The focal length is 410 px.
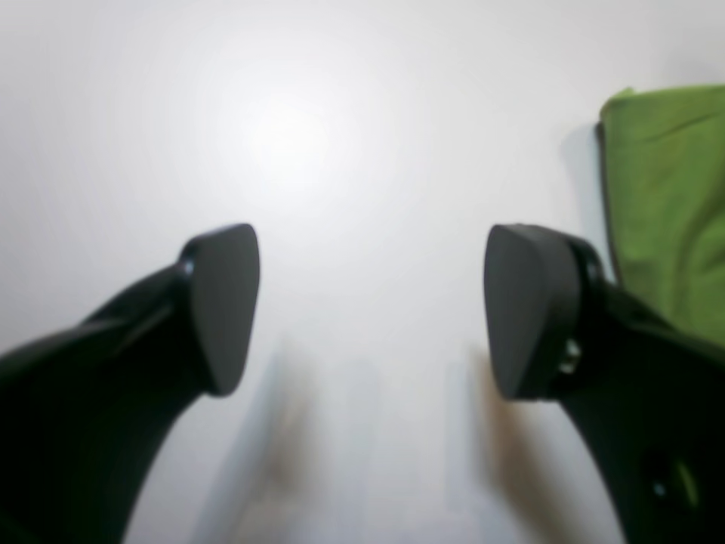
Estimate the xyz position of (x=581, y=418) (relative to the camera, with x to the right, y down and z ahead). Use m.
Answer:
(0.043, 0.029, 0.079)

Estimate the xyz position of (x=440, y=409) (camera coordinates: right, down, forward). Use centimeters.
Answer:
(3.2, 5.6, 16.5)

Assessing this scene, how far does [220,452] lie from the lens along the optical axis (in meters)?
0.16

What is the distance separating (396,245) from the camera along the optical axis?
0.594ft

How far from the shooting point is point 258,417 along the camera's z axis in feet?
0.55

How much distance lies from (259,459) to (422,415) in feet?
0.22

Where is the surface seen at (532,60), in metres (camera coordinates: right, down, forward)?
(0.084, -0.105, 0.201)

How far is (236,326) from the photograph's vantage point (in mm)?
97

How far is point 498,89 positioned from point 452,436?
0.530 feet

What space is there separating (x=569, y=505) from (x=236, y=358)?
14.3cm

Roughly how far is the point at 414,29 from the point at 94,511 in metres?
0.22

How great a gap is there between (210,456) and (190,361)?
0.10m

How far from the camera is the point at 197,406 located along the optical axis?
16.8 centimetres

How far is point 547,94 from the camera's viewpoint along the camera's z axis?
0.646 feet

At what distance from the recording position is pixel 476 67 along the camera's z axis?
0.658ft

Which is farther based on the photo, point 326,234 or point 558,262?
point 326,234

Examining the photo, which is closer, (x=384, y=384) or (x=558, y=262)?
(x=558, y=262)

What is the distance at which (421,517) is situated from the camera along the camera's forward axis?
15.6 centimetres

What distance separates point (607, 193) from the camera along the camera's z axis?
18.0 centimetres

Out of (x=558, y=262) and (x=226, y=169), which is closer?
(x=558, y=262)

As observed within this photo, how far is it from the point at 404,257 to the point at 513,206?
5.5 cm
